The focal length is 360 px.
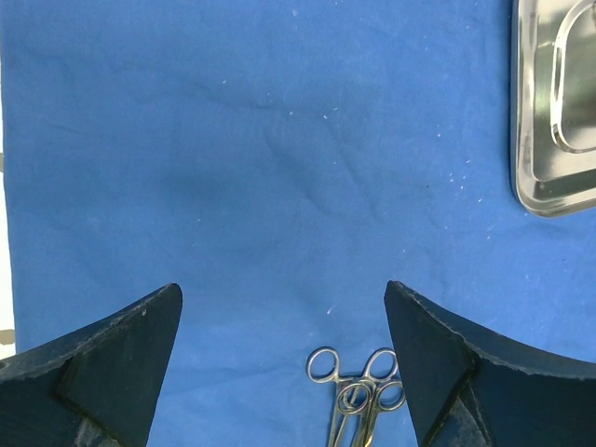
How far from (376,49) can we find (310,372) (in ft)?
0.69

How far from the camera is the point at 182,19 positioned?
0.570 feet

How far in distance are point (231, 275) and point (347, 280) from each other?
75 mm

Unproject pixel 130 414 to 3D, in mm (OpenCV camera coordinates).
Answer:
(-49, 53, 101)

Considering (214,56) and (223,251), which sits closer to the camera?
(214,56)

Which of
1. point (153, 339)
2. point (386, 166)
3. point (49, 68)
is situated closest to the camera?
point (153, 339)

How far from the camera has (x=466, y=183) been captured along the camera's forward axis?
0.23 m

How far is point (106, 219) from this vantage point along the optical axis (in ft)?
0.65

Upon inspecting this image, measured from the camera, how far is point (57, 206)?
0.19 meters

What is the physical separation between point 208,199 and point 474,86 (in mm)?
167

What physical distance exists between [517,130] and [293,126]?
0.451 ft

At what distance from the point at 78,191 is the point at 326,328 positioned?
171 mm

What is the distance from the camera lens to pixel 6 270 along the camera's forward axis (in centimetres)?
20.1

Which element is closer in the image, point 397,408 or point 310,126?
point 310,126

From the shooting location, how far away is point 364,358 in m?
0.26

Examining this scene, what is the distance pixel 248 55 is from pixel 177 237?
10.6 cm

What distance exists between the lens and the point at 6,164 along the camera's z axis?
0.18 metres

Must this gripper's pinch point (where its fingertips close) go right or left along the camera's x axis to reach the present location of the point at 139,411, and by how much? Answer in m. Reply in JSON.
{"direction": "left", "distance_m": 0.041}

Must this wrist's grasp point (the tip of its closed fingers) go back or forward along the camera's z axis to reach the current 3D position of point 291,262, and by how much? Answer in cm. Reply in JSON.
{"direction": "forward", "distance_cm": 7.9}

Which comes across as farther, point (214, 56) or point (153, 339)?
point (214, 56)

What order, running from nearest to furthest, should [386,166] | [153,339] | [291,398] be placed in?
[153,339], [386,166], [291,398]

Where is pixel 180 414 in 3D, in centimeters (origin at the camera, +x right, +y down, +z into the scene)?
(-8.7, 13.2, 25.1)

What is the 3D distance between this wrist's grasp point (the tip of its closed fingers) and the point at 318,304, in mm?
98

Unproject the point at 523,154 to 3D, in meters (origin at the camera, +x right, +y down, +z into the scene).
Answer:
(0.138, -0.045, 0.226)

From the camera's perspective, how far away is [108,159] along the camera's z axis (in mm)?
189

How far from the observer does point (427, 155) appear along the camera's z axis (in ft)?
0.72

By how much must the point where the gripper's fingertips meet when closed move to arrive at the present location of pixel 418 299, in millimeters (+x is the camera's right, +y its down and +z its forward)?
(45, -1, -31)
